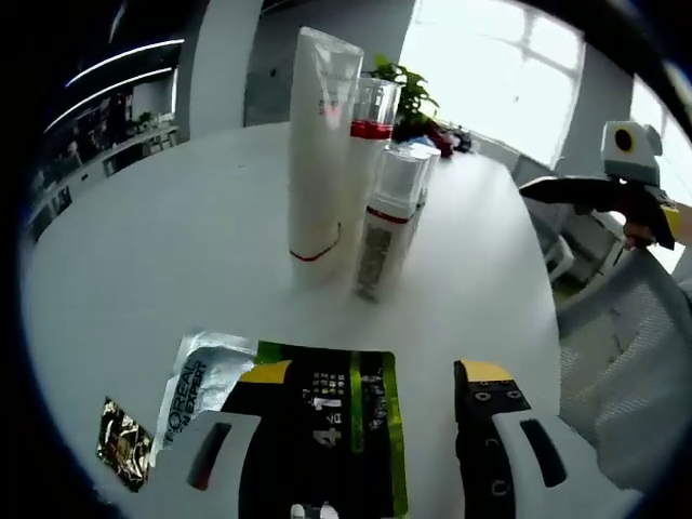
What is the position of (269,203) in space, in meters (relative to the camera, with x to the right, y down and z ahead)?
(-0.136, -0.085, 0.284)

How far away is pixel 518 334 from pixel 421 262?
0.132 metres

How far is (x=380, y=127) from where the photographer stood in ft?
0.494

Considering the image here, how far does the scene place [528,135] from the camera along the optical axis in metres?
1.445

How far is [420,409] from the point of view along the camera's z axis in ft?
0.412

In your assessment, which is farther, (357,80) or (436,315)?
(436,315)

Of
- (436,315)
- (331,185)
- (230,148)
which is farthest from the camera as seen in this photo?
(230,148)

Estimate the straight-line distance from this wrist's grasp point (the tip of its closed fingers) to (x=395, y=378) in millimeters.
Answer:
35

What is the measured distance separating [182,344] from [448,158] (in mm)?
966

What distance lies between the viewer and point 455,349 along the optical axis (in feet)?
0.545

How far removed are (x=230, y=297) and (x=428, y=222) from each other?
27.1cm

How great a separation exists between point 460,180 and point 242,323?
615 mm

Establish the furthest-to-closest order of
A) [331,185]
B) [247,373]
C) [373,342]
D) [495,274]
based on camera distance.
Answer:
[495,274], [373,342], [331,185], [247,373]

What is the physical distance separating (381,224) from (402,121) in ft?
2.901

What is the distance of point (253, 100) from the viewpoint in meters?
2.149

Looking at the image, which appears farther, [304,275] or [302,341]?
[304,275]

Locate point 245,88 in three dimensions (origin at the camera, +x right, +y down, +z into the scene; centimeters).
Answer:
(-139.5, -201.8, 170.6)

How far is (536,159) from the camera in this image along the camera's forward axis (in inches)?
60.11

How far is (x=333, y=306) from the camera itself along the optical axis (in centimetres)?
17.8

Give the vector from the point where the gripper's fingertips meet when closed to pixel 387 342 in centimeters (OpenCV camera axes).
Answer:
(1.6, 0.6, 3.8)

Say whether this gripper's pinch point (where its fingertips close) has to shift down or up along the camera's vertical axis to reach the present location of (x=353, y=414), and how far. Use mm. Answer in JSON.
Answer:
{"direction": "down", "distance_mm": 37}

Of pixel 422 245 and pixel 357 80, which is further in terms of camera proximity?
pixel 422 245

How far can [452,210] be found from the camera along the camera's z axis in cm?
37.9

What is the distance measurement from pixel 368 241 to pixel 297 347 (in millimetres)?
85

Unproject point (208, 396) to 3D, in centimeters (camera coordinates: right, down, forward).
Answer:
(-10.0, 8.1, 9.8)

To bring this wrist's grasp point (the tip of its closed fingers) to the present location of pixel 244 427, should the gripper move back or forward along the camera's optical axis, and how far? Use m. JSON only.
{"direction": "back", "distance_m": 0.072}

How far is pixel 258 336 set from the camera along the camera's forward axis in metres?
0.143
